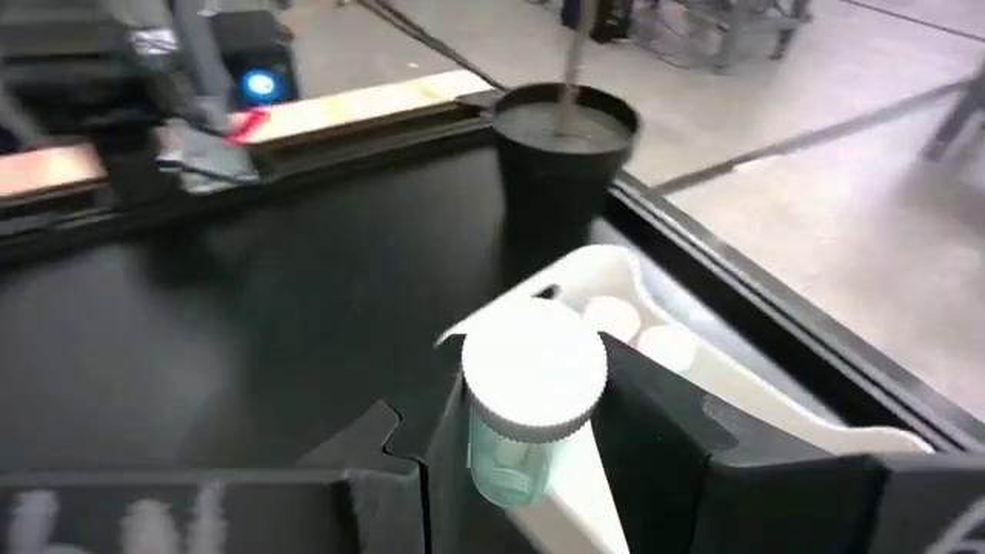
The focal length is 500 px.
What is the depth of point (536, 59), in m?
2.811
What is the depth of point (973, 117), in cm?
236.9
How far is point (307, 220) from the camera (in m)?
0.439
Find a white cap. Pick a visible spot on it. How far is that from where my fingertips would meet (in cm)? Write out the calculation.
Where the fingertips would meet: at (538, 358), depth ~ 10.9 cm
White cap: at (534, 370), depth ~ 8.5 cm
Ahead = object depth - fingertip depth = 8.5 - 10.9 = -2.4 cm
Right of the fingertips ~ -0.3 cm
Down from the fingertips ~ -0.2 cm
Straight-line distance = sqrt(ahead**2 + right**2 + down**2) = sqrt((-2.4)**2 + (-0.3)**2 + (-0.2)**2) = 2.4 cm
